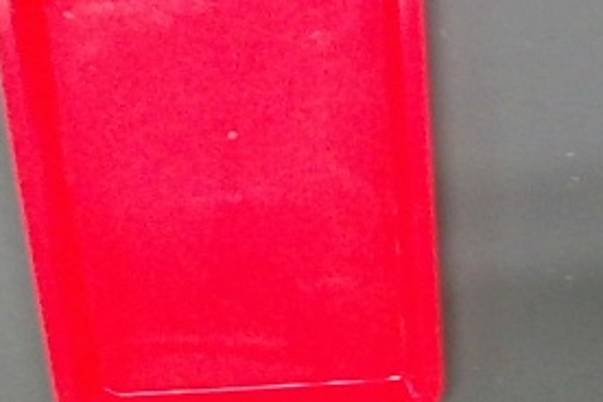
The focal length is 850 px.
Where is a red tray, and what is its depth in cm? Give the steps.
Location: (217, 99)
Endpoints: (24, 206), (431, 174)
Span in the image = sqrt((431 - 24)^2 + (206 - 174)^2) = 408 px
True span: about 26.5 cm
Depth = focal length * true span / span in the image = 850 * 26.5 / 408 = 55.2 cm
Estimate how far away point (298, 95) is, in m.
0.553
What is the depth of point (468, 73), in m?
0.551
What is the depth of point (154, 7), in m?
0.541
